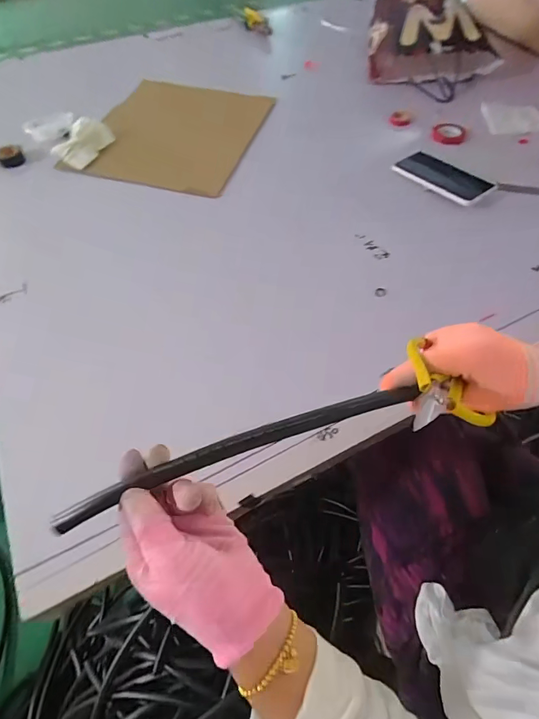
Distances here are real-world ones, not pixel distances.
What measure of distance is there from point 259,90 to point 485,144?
0.819m

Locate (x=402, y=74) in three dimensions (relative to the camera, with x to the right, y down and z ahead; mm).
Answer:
(289, -620, 867)

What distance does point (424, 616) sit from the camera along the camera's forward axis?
1.336ft

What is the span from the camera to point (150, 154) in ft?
2.329

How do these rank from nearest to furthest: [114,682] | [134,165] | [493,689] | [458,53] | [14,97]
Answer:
[493,689] → [114,682] → [134,165] → [458,53] → [14,97]

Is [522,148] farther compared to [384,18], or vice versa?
[384,18]

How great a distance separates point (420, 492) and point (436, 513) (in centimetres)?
2.8

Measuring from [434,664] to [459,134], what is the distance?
0.842m

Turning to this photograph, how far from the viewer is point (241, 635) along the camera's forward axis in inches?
9.54

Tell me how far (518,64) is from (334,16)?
0.504 meters

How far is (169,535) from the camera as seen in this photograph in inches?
10.27

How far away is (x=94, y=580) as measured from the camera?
34.7 cm

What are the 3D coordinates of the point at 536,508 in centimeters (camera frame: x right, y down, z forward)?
(29.3, 16.3, 43.8)

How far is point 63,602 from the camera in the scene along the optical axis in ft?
1.122

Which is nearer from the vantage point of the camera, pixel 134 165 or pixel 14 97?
pixel 134 165

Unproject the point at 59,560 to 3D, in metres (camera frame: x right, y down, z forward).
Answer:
(-0.190, 0.181, 0.360)

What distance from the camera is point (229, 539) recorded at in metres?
0.294

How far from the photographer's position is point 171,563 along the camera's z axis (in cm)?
25.4

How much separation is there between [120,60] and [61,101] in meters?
0.240

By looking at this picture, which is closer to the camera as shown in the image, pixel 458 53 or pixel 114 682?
pixel 114 682

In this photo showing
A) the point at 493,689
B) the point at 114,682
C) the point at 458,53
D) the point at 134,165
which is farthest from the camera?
the point at 458,53

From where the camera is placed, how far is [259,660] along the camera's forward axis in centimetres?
24.9

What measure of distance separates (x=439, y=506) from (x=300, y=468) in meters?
0.191
